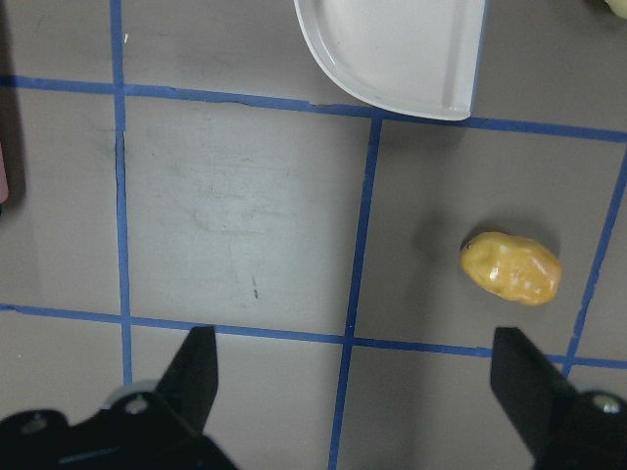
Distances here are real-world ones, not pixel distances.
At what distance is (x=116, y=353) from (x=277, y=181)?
0.25m

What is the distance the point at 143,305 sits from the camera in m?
0.47

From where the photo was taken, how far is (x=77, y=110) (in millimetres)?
432

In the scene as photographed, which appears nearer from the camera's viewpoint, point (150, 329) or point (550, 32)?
point (550, 32)

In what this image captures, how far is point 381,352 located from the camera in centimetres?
47.1

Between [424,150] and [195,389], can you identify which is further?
[424,150]

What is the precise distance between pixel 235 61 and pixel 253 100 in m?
0.04

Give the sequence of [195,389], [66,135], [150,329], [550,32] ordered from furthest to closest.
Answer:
[150,329] → [66,135] → [550,32] → [195,389]

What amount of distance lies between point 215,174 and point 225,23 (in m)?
0.14

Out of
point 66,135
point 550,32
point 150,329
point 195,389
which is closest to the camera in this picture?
point 195,389

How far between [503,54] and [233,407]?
44.2 centimetres

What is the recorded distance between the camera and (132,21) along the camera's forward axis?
1.363 feet

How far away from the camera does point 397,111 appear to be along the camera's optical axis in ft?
1.26

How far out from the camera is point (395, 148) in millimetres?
431

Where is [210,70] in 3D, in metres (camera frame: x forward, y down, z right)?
(0.422, -0.153, -0.100)

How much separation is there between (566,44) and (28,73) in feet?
1.64

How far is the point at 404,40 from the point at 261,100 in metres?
0.14

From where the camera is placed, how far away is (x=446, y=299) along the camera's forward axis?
459mm

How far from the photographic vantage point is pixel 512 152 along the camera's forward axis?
0.43 m

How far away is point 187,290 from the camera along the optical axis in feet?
1.52

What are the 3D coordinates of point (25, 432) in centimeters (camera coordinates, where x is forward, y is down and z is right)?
(8.9, 3.9, -5.8)

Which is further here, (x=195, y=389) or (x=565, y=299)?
(x=565, y=299)

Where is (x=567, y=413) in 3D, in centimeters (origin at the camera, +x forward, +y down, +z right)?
(9.9, 3.9, 5.5)
